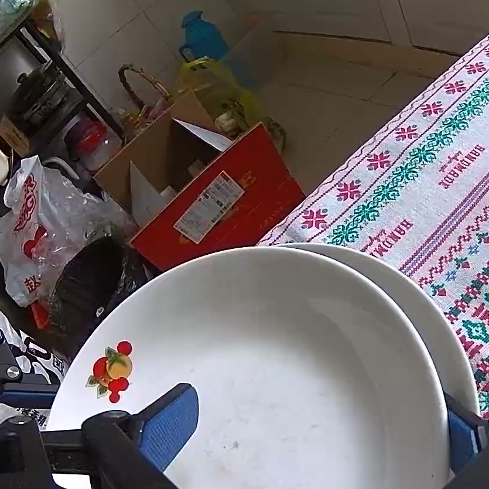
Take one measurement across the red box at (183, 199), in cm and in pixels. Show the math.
Physical size: about 29.6 cm
Edges: (131, 244), (266, 130)
Size in the image = sqrt((266 - 131)^2 + (244 - 130)^2) = 177 px
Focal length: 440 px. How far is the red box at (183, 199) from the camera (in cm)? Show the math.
Distance from the camera = focal length * physical size / size in the image = 440 * 29.6 / 177 = 73.6 cm
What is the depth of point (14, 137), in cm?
101.9
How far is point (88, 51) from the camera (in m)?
1.227
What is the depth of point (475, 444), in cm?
9.7
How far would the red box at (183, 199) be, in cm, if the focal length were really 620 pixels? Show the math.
Distance from the camera = focal length * physical size / size in the image = 620 * 29.6 / 177 = 103.7 cm
